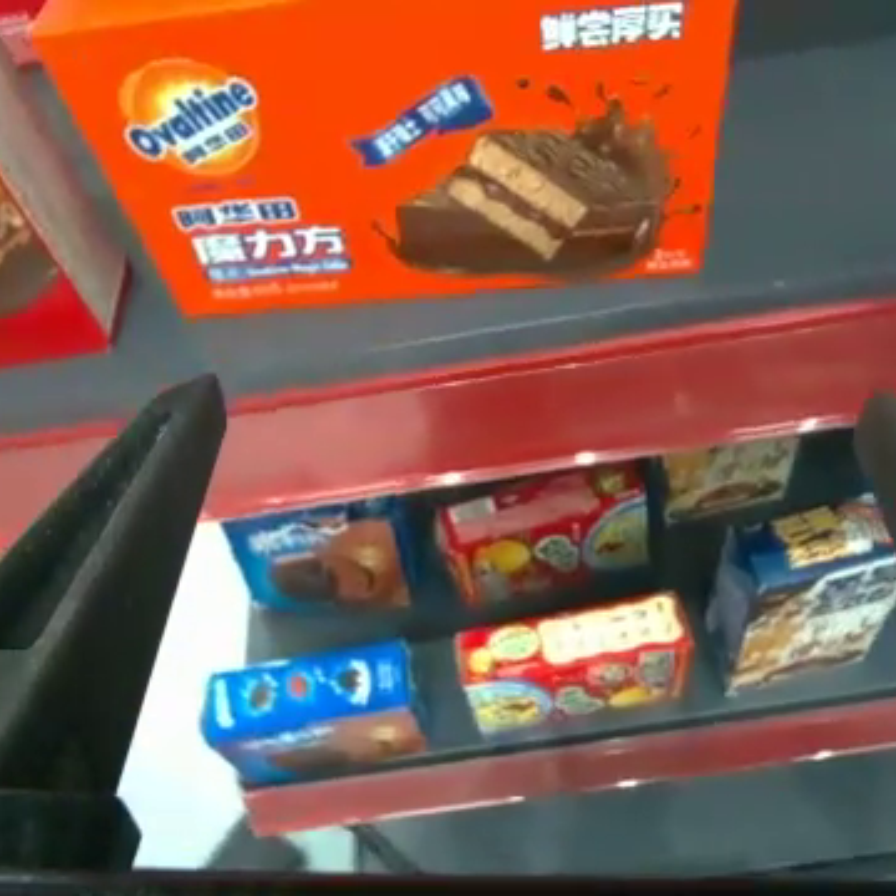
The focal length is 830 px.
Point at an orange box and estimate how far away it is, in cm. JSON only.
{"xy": [362, 150], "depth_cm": 19.6}
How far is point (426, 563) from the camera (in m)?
0.63
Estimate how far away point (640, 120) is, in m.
0.19
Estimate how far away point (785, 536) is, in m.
0.47
